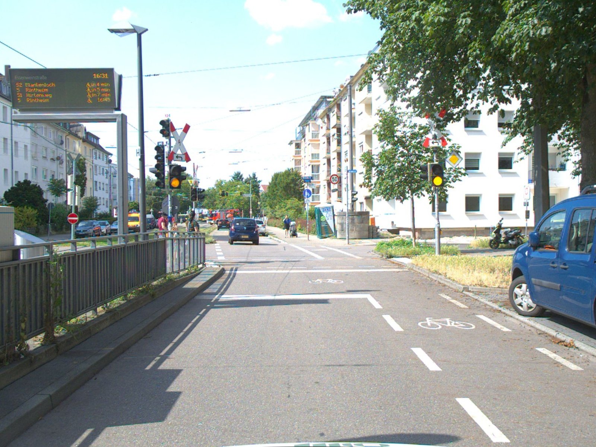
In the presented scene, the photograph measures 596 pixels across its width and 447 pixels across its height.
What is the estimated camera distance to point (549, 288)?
8.26 meters

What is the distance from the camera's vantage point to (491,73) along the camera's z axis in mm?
11901

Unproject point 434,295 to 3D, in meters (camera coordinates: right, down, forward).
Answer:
(2.63, 1.31, 11.51)

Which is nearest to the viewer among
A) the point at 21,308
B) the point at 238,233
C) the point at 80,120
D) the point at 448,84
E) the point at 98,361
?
the point at 21,308

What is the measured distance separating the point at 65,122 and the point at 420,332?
647cm

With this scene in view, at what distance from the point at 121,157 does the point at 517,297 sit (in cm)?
660

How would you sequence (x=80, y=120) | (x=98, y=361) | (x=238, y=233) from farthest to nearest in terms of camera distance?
1. (x=238, y=233)
2. (x=80, y=120)
3. (x=98, y=361)

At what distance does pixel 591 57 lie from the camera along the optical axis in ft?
30.8

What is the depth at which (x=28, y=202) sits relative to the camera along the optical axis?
5789 centimetres

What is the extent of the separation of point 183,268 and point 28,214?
148 feet

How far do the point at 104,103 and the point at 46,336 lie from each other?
180 inches

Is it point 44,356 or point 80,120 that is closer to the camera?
point 44,356

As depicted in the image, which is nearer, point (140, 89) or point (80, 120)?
point (80, 120)

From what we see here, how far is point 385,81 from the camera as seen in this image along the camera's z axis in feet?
60.3

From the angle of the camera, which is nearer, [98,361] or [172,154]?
[98,361]

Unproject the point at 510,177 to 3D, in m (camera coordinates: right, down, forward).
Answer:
(14.86, -3.07, 41.79)

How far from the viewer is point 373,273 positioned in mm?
15714

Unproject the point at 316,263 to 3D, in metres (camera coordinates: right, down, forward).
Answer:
(0.59, 1.23, 19.53)

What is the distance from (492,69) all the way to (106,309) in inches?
331

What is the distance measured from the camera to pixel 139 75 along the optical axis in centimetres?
1093

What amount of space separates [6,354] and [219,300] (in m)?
6.00

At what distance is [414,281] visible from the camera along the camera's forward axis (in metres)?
13.7

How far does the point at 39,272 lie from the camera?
19.6 feet
